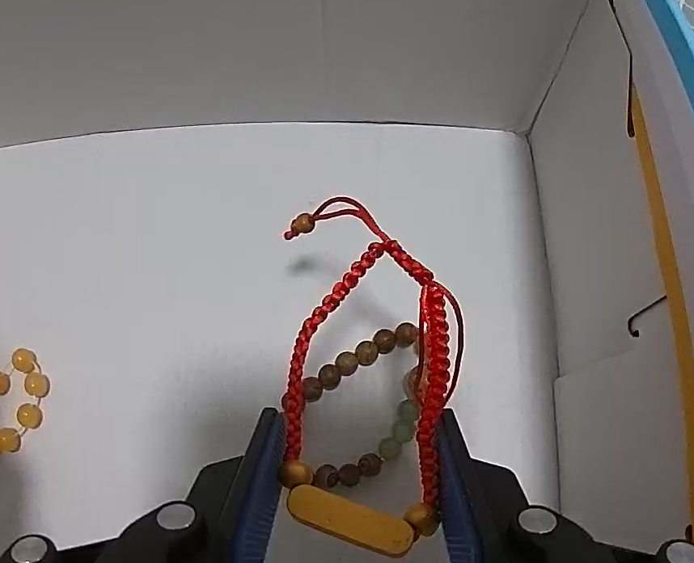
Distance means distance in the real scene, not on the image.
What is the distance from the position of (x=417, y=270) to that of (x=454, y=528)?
2.78 inches

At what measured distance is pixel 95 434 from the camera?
170 mm

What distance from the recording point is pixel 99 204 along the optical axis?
205 mm

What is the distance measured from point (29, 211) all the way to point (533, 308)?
0.233 meters

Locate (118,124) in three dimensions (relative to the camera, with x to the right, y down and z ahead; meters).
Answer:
(-0.110, -0.076, 0.213)

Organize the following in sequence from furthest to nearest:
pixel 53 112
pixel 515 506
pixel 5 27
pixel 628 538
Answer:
1. pixel 53 112
2. pixel 5 27
3. pixel 628 538
4. pixel 515 506

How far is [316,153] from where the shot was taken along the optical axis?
0.691 ft

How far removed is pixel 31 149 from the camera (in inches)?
8.61

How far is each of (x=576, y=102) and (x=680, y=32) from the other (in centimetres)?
6.8

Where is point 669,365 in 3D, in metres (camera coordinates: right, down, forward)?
(0.077, 0.019, 0.100)

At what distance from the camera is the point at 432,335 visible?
122 millimetres

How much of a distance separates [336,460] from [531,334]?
87mm

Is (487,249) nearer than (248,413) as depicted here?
No

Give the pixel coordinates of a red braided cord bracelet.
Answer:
(433, 355)

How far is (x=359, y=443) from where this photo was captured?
0.167 meters

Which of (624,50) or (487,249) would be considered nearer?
(624,50)

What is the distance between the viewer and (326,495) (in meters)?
0.105

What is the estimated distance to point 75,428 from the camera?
171 mm
